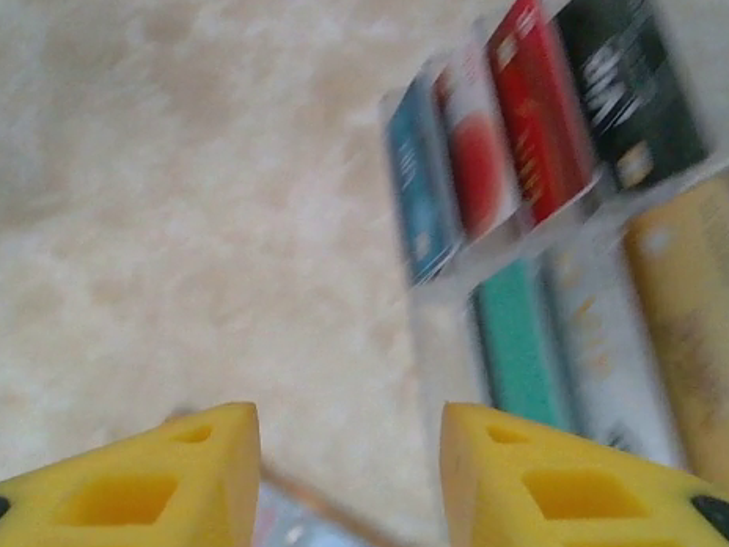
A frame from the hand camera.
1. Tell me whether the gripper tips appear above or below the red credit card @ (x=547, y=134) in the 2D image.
below
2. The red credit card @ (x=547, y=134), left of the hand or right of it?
right
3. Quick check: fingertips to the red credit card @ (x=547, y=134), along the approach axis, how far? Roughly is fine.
15 centimetres
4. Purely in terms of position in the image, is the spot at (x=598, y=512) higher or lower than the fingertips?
lower
